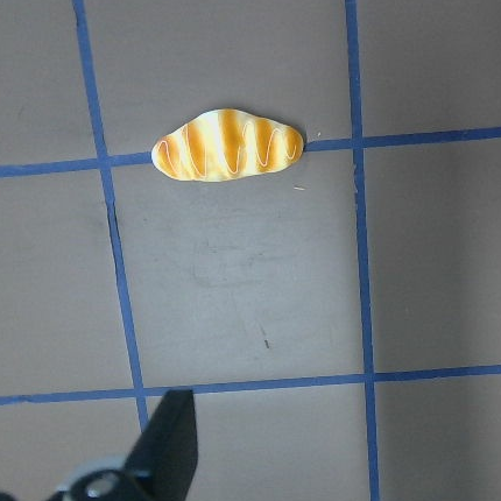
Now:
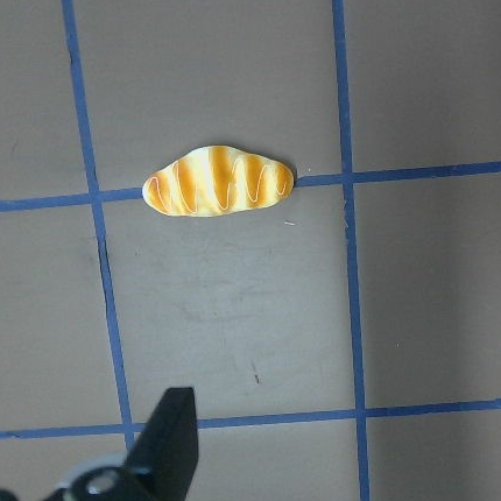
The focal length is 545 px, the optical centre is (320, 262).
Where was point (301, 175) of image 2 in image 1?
[311, 139]
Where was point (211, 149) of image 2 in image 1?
[220, 113]
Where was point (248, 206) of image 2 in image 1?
[258, 171]
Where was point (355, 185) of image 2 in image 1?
[365, 150]
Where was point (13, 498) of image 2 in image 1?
on the gripper
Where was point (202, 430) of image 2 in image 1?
[212, 396]
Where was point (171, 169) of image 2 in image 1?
[181, 133]
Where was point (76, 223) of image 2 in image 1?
[84, 188]
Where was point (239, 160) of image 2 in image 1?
[249, 123]
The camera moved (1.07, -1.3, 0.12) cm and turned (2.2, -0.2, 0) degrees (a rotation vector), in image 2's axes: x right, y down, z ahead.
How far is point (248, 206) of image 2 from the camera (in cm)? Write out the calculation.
In image 1: (258, 171)
Lens distortion: small
With the camera's turn undone = (258, 171) rotated by (-2.2, 0.2, 0) degrees = (260, 192)
Parallax in y = 192 − 206 = -14 px
Pixels from centre = 192 − 262 = -70 px
Depth = (focal length × move down − pixels from centre × move ahead) ÷ parallax = (545 × (-1.3) − (-70) × 0.12) ÷ (-14) = (-708.5 − (-8.4)) ÷ (-14) = -700.1 ÷ (-14) = 50.0 cm
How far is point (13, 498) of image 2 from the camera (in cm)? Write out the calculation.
In image 1: it moves with the camera, so can't triangulate
Estimated depth ≈ 9.6 cm
